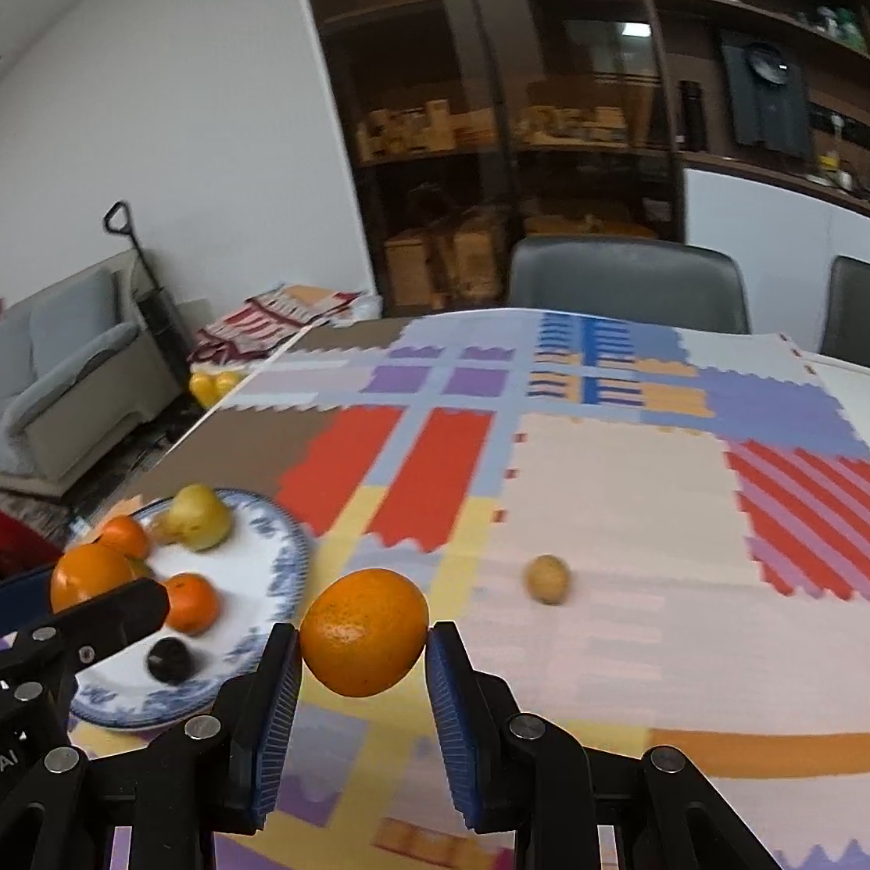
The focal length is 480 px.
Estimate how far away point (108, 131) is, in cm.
137.7
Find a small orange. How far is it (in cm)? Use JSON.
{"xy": [362, 633], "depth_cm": 10.9}
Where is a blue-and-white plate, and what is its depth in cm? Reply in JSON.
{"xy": [258, 570], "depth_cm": 32.2}
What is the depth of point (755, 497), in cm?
27.7
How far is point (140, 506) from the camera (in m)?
0.420
